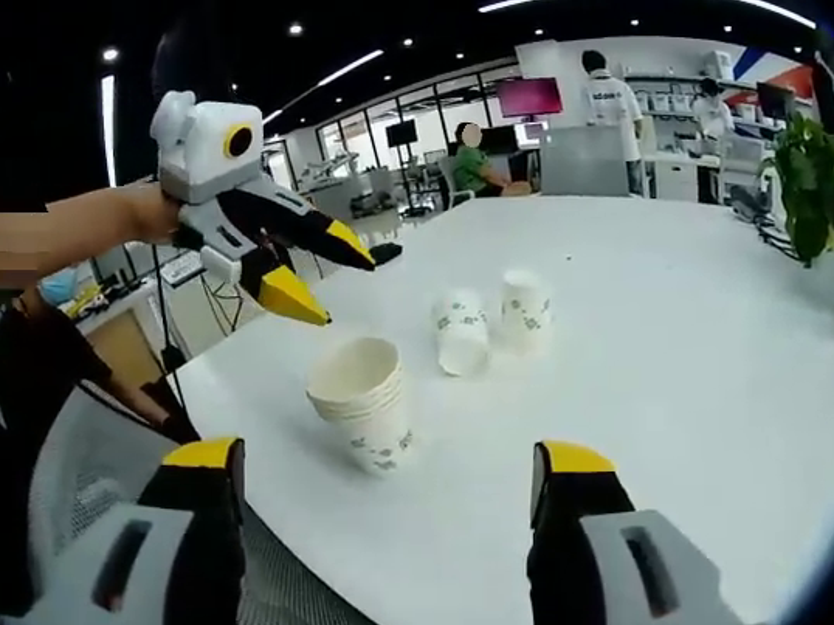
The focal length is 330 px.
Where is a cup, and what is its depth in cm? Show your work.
Location: (458, 315)
Opposite edges: (437, 335), (488, 329)
Size in pixels = sqrt((488 - 437)**2 + (335 - 329)**2) = 51 px
Physical size ~ 5.6 cm
Distance from the camera = focal length * physical size / size in pixels = 330 * 5.6 / 51 = 36.2 cm
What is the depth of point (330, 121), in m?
5.098
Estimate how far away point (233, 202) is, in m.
0.234
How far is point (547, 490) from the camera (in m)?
0.070
